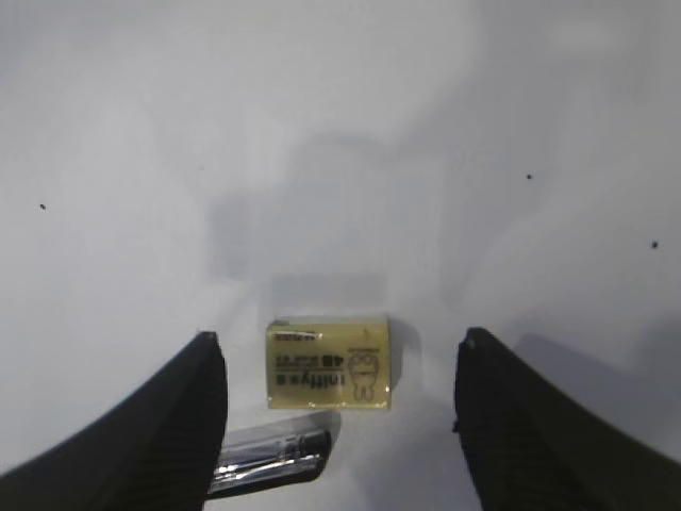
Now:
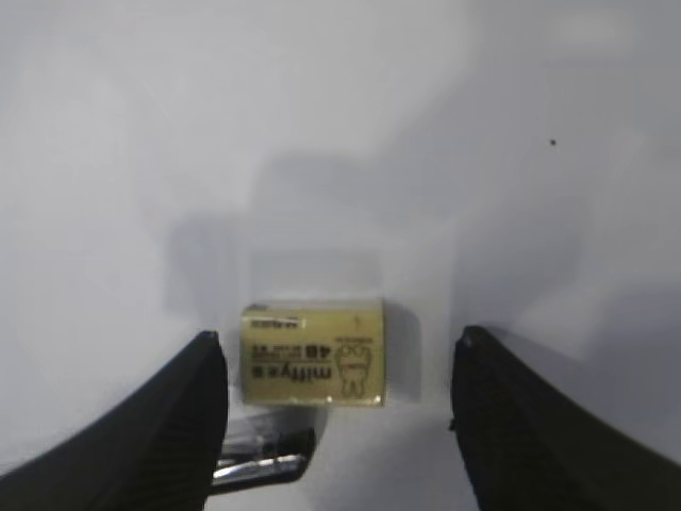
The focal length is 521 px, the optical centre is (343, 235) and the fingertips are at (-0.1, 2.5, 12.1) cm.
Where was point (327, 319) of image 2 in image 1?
[340, 332]
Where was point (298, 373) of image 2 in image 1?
[316, 380]
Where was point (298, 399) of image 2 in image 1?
[316, 404]
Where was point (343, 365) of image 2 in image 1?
[354, 373]
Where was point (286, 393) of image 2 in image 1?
[306, 398]
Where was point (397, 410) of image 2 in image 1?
[402, 414]
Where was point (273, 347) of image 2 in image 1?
[294, 357]
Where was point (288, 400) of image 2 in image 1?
[308, 405]
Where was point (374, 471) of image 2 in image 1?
[383, 470]
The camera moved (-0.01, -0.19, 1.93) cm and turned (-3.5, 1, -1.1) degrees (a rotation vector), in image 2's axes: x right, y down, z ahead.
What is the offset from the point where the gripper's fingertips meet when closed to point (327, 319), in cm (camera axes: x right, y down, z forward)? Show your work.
Same point in image 1: (340, 332)
Lens distortion: small
Without the rotation = (340, 332) rotated by (3.5, -1, 1.1) degrees = (329, 299)
Disparity in y = 299 - 319 = -20 px
Pixels from centre = 299 - 235 = 64 px
Depth = (focal length * move down - pixels from centre * move ahead) / disparity = (521 * (-0.19) - 64 * 1.93) / (-20) = (-98.99 - 123.52) / (-20) = -222.51 / (-20) = 11.1 cm
Right of the camera = (x - centre x) * depth / focal length = (327 - 343) * 11.1 / 521 = -0.3 cm
Down from the camera = (y - centre y) * depth / focal length = (319 - 235) * 11.1 / 521 = 1.8 cm
Offset = (right, down, depth) - fingertips = (-0.3, 1.8, 11.1) - (-0.1, 2.5, 12.1) = (-0.2, -0.7, -1.0) cm
Between the fingers? maybe
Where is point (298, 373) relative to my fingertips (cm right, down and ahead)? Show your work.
Same point in image 1: (316, 380)
Lens distortion: small
Without the rotation = (316, 380) rotated by (3.5, -1, 1.1) degrees = (305, 346)
Disparity in y = 346 - 373 = -27 px
Pixels from centre = 346 - 235 = 111 px
Depth = (focal length * move down - pixels from centre * move ahead) / disparity = (521 * (-0.19) - 111 * 1.93) / (-27) = (-98.99 - 214.23) / (-27) = -313.22 / (-27) = 11.6 cm
Right of the camera = (x - centre x) * depth / focal length = (298 - 343) * 11.6 / 521 = -1.0 cm
Down from the camera = (y - centre y) * depth / focal length = (373 - 235) * 11.6 / 521 = 3.1 cm
Offset = (right, down, depth) - fingertips = (-1.0, 3.1, 11.6) - (-0.1, 2.5, 12.1) = (-0.9, 0.6, -0.5) cm
Between the fingers? yes
